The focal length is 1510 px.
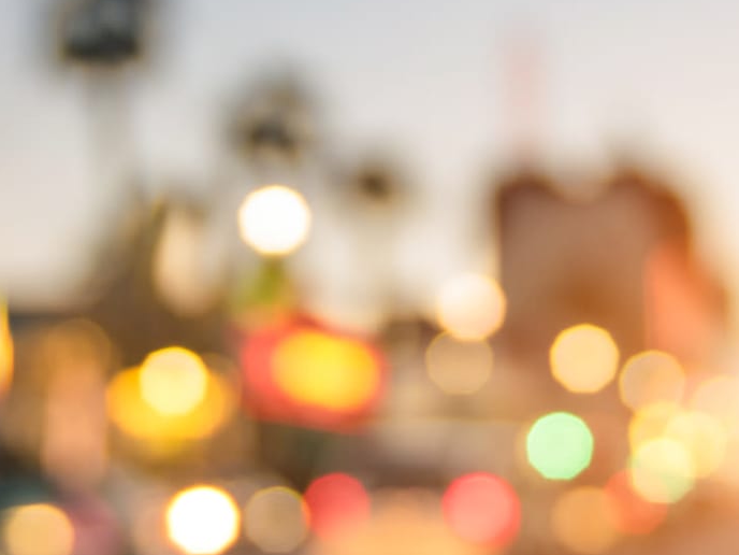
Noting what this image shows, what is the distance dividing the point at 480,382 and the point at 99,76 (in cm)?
2696

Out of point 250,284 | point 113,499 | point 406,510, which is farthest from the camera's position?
point 250,284

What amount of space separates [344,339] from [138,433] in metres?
8.54

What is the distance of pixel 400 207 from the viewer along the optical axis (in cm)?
7445

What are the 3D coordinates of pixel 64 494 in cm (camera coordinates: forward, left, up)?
(934, 189, -134)

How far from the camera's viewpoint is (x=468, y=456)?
54.4 feet

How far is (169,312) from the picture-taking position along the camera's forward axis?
53.9 meters

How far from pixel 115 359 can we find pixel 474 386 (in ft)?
46.8

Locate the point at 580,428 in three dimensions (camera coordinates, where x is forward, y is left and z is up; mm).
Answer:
(24655, -3453, -2472)

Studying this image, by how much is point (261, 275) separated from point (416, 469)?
20.4 metres

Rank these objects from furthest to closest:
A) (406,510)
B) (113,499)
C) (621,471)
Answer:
(621,471) > (406,510) > (113,499)

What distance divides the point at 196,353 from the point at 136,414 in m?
3.10

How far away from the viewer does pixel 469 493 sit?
1615cm

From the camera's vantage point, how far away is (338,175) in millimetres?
71640

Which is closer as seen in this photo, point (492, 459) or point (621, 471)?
point (492, 459)

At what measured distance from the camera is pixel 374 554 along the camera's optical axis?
15.9m

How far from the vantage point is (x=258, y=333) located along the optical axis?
48.3m

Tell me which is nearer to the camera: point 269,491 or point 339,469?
point 339,469

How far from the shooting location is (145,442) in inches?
2192

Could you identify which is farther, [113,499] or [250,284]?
[250,284]

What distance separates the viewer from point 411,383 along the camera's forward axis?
153 feet

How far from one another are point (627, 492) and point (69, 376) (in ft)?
93.9

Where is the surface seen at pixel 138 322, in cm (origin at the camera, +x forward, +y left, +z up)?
(5104, 785, -152)
